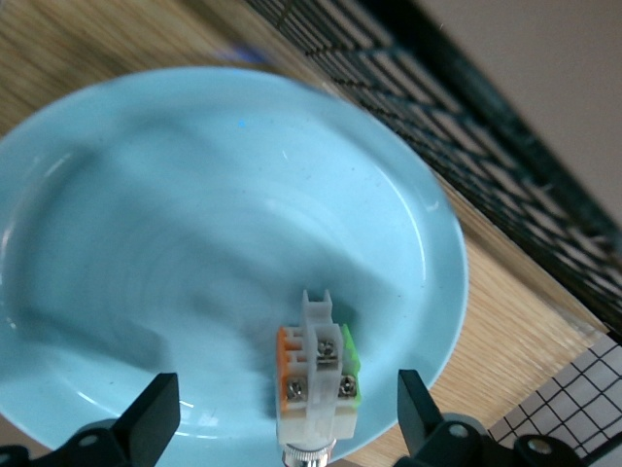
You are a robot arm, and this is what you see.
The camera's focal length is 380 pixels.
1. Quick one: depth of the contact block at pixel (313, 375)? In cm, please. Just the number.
13.6
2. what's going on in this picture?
a robot gripper is over a light blue plate with a small white, orange and green electrical part near its lower edge, on a wooden surface beside black wire mesh.
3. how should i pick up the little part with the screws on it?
gently grip it by its sides
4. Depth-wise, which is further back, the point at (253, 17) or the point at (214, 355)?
point at (214, 355)
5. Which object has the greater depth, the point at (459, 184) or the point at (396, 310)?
point at (396, 310)
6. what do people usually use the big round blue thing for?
serving food
